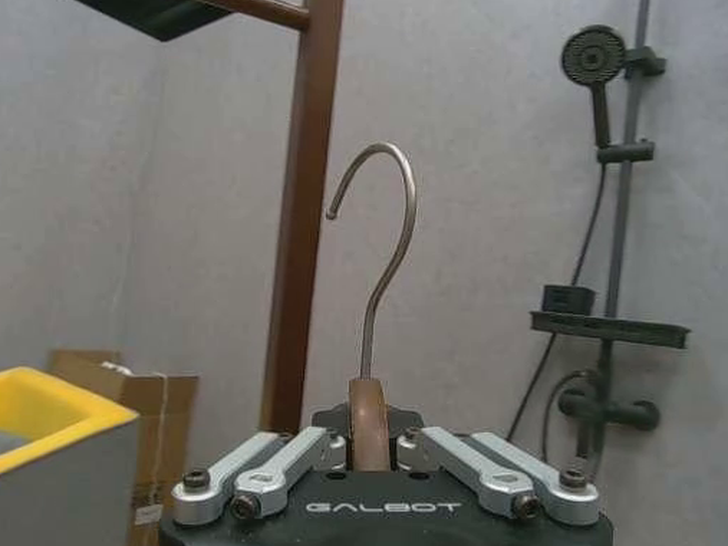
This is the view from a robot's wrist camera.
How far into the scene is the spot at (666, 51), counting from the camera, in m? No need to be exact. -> Approximately 1.2 m.
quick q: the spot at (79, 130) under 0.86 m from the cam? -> Nope.
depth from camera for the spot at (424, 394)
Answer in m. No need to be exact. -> Approximately 1.4 m.
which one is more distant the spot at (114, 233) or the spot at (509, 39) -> The spot at (114, 233).
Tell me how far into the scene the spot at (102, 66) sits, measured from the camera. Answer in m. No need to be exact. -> Approximately 2.1 m.
